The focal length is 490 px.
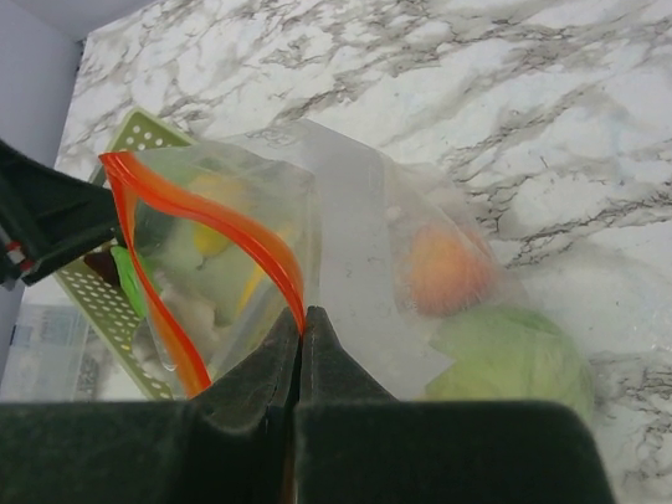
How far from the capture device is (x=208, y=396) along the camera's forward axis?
0.082 meters

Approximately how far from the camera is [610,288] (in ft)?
1.103

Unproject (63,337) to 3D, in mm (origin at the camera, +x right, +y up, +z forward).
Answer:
(-345, -108, 607)

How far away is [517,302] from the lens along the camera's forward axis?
1.172ft

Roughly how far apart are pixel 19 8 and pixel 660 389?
3.229 ft

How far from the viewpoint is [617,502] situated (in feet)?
0.995

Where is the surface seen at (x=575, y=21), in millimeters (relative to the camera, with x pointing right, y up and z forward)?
(195, 187, 397)

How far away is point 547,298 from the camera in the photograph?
1.163 ft

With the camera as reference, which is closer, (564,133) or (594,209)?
(594,209)

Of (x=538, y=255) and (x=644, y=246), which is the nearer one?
(x=644, y=246)

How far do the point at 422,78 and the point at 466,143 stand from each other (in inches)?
3.33

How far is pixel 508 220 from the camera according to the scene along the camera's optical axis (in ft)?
1.256

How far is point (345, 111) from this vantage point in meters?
0.492

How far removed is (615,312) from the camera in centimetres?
33.1

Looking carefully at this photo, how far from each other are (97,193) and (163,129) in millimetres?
191

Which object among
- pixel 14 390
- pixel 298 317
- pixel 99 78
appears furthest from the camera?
pixel 99 78

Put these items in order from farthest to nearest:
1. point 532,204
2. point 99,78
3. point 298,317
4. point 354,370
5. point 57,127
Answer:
point 57,127 → point 99,78 → point 532,204 → point 298,317 → point 354,370

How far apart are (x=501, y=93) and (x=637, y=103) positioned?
102 millimetres

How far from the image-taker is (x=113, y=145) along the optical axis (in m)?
0.531

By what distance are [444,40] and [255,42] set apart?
246mm

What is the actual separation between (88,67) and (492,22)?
650 millimetres

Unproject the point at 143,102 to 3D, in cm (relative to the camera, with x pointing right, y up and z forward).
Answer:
(-26.9, 20.9, 67.4)
